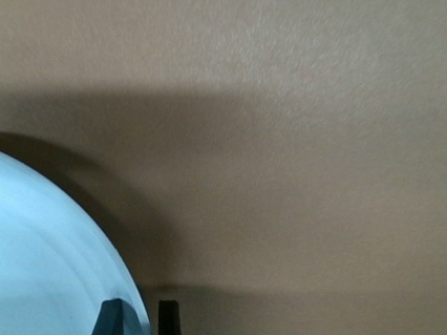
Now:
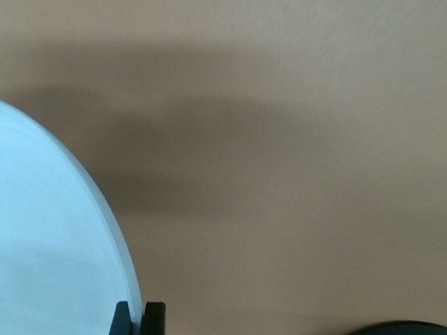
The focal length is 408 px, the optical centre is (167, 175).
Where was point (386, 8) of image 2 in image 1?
out of view
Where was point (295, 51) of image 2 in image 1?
out of view
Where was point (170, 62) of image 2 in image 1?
out of view
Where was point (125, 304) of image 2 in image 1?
on the gripper
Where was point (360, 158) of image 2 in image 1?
out of view
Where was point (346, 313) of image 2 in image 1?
out of view
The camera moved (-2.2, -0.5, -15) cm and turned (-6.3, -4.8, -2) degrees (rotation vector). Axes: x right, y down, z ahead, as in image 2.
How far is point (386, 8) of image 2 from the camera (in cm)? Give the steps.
In image 1: out of view, so can't triangulate
Depth by eye ≈ 25.1 cm
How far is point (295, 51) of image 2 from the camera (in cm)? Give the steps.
In image 1: out of view, so can't triangulate
Depth by eye ≈ 26.6 cm
